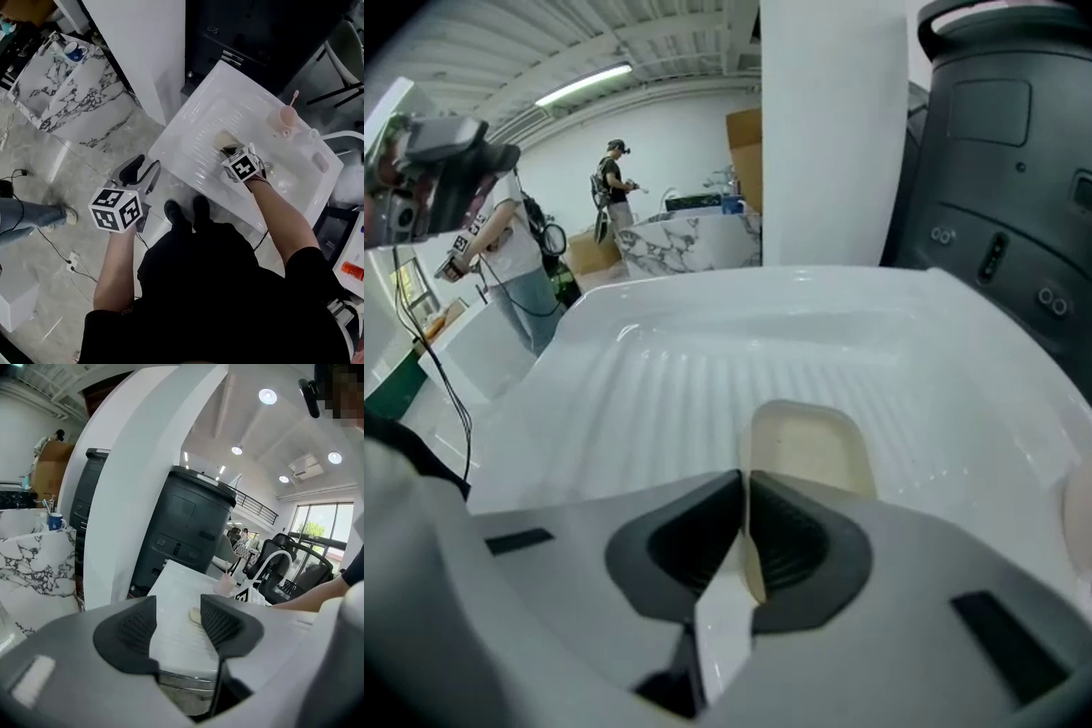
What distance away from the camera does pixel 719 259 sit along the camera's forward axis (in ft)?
2.25

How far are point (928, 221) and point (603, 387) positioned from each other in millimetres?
585

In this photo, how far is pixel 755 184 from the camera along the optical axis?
1173 mm

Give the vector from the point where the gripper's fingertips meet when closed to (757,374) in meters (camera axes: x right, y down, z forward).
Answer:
(0.020, -0.046, 0.072)

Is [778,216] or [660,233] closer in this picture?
[778,216]

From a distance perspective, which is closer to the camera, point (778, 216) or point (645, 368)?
point (645, 368)

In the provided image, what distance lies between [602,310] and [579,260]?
13.644ft

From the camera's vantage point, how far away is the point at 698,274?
0.23m

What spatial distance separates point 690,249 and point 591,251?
11.490 ft

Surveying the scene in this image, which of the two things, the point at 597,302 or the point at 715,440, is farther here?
the point at 597,302

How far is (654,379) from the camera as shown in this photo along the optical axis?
173mm

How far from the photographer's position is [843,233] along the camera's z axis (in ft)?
1.17

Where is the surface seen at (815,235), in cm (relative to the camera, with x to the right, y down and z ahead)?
(16.7, -25.6, 36.4)

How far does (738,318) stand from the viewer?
0.20 meters

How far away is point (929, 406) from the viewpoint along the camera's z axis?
0.425 ft

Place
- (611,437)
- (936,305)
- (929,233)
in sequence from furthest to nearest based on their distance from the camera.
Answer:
(929,233) → (936,305) → (611,437)

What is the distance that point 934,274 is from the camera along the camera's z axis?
20.5 centimetres

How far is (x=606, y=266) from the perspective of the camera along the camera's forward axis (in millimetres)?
3206

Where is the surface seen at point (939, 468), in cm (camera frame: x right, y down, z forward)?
(14.4, 7.3, 9.8)

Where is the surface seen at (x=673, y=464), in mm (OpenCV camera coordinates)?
(-35, 63, 127)

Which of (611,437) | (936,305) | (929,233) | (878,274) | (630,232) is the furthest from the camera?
(630,232)

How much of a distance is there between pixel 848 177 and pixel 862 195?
47 millimetres

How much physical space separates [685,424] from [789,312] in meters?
0.14

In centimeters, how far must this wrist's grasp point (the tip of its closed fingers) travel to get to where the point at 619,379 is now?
12.1

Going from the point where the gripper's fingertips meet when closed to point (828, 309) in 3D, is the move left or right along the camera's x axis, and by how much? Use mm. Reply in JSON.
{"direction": "right", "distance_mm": 93}

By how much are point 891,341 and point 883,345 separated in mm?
11
